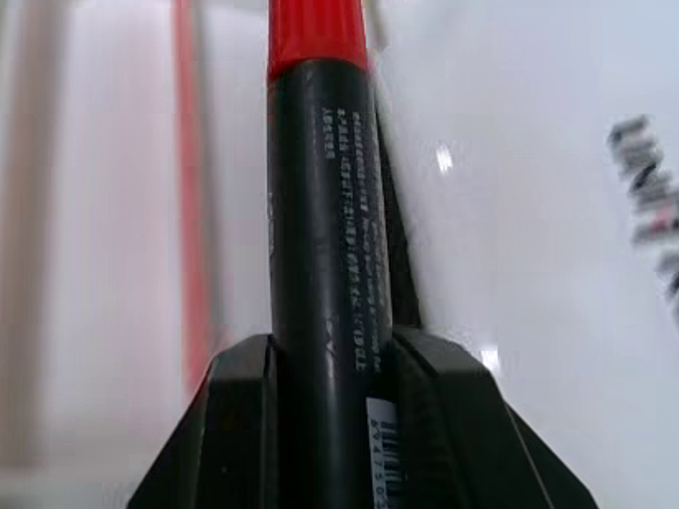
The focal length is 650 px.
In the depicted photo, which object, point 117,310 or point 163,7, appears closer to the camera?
point 117,310

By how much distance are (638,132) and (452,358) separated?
0.236ft

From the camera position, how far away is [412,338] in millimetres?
92

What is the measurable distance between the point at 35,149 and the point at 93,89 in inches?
0.89

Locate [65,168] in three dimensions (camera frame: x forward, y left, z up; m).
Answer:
(0.141, 0.061, 0.019)

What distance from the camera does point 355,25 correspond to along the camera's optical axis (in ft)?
0.376

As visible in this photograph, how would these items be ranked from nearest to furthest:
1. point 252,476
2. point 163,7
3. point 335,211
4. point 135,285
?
point 252,476 → point 335,211 → point 135,285 → point 163,7

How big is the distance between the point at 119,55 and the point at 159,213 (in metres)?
0.049

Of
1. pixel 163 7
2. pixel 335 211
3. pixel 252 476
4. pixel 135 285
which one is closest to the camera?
pixel 252 476

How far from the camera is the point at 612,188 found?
0.429 feet

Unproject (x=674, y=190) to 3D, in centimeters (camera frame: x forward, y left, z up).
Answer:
(12.4, -6.0, 1.1)

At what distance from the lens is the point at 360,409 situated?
0.277 ft

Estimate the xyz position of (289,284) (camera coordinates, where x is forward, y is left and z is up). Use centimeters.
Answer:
(9.5, 0.8, -0.4)

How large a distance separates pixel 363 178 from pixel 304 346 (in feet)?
0.094

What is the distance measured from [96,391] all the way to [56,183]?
4.9 centimetres

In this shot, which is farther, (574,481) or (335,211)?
(335,211)

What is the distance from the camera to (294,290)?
0.094 metres

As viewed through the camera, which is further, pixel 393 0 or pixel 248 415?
pixel 393 0

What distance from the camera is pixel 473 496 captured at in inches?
2.46

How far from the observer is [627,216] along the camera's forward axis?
129 millimetres

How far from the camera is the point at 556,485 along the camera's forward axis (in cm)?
6.6

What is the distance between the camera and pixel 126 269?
133 mm

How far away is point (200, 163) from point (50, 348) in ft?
0.187
